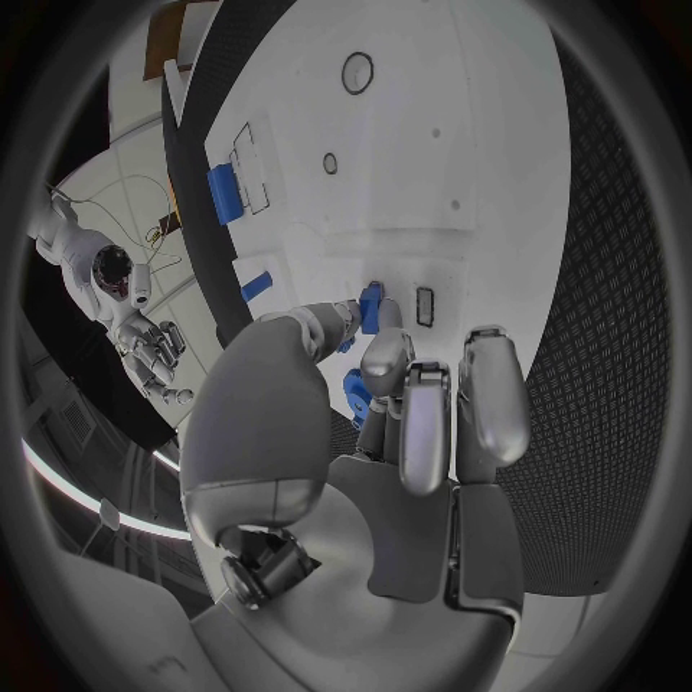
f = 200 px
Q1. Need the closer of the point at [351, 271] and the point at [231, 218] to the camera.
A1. point at [351, 271]

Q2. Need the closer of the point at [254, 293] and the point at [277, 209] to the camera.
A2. point at [277, 209]

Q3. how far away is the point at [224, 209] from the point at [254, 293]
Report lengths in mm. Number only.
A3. 93

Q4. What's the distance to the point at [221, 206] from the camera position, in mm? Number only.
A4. 176

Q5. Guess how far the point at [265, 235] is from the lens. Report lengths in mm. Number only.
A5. 196

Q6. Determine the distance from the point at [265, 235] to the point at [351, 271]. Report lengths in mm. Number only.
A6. 124

